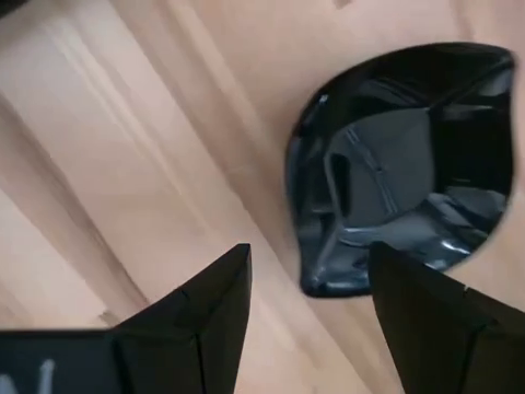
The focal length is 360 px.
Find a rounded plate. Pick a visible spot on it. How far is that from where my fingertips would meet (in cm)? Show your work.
Where the fingertips would meet: at (313, 262), depth ≈ 11.0 cm
Rounded plate: at (409, 164), depth ≈ 11.6 cm
Ahead = object depth - fingertip depth = 11.6 - 11.0 = 0.6 cm
Right of the fingertips ≈ 3.2 cm
Down from the fingertips ≈ -3.1 cm
Total distance = √(ahead² + right² + down²) = √(0.6² + 3.2² + (-3.1)²) = 4.5 cm
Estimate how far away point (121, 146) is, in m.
0.124
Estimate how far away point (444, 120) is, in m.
0.115
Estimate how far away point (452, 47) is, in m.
0.119
